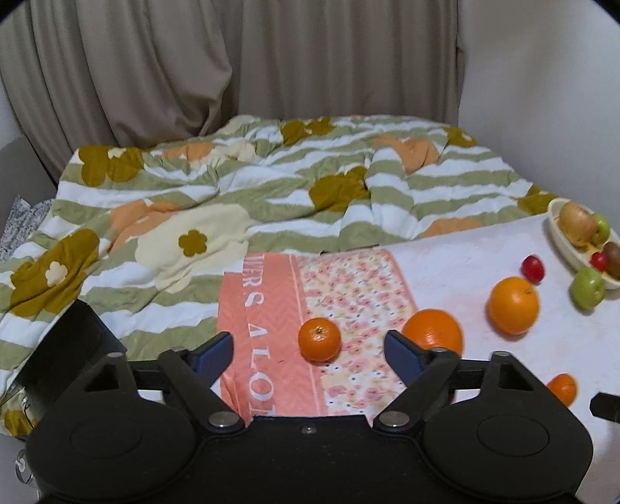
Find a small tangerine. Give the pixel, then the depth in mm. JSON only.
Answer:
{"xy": [319, 339], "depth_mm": 233}

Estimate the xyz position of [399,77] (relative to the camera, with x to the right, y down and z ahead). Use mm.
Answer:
(456, -975, 1176)

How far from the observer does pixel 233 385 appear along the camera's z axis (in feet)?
0.714

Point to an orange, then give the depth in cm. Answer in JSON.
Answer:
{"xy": [433, 333], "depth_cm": 21.0}

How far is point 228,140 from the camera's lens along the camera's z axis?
98.0 cm

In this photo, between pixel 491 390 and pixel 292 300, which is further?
pixel 292 300

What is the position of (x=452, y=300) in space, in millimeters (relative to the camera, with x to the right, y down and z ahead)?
(152, 32, 281)

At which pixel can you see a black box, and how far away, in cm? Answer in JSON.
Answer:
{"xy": [66, 340], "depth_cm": 45.3}

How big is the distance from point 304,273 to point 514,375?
0.251m

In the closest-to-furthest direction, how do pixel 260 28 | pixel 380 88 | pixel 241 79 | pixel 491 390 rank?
1. pixel 491 390
2. pixel 260 28
3. pixel 241 79
4. pixel 380 88

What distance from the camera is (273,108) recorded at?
3.947ft

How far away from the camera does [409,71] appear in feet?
3.786

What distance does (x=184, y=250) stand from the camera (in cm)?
59.8

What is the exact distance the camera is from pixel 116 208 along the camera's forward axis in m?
0.671

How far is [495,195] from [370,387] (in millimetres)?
715

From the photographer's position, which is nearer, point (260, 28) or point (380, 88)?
point (260, 28)

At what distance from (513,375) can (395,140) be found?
3.085 feet

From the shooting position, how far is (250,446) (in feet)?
0.174

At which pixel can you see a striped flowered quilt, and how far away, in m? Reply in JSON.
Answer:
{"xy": [271, 186], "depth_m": 0.755}

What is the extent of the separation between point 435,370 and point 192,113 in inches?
51.77

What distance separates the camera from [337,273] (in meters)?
0.314
